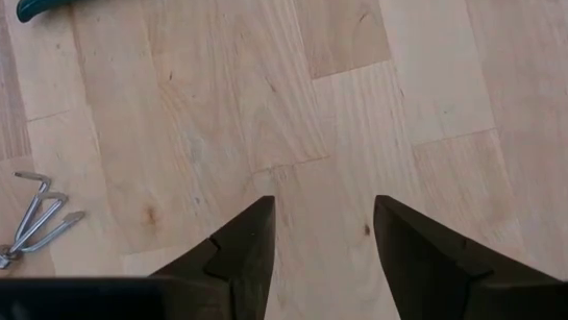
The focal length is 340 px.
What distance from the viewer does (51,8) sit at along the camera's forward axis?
0.222 meters

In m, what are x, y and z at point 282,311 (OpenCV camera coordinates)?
(-0.001, 0.089, 0.200)

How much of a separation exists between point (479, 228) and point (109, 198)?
22.1cm

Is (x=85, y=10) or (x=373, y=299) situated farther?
(x=85, y=10)

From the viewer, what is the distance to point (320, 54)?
19.7 cm

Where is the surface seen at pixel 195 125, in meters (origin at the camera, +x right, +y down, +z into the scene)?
(-0.054, -0.021, 0.208)

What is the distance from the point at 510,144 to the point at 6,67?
0.319 m

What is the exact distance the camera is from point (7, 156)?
226mm

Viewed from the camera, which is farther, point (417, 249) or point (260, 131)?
point (260, 131)

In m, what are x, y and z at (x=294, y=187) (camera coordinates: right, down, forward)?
(0.006, 0.016, 0.199)

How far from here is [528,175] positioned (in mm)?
181

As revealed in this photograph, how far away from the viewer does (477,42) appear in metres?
0.185

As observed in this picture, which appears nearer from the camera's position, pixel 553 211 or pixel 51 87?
pixel 553 211

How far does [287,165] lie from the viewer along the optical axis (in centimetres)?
20.0

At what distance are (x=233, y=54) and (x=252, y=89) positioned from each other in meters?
0.024

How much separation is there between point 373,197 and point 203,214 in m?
0.102

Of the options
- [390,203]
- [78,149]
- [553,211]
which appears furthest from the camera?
[78,149]

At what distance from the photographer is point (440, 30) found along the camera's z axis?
18.8cm

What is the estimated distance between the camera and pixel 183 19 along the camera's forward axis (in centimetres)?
20.9

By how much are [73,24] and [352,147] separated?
198 millimetres

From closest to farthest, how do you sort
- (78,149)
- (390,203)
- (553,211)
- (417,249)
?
(417,249) < (390,203) < (553,211) < (78,149)

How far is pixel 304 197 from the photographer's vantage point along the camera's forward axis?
198 millimetres

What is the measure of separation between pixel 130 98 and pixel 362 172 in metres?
0.151
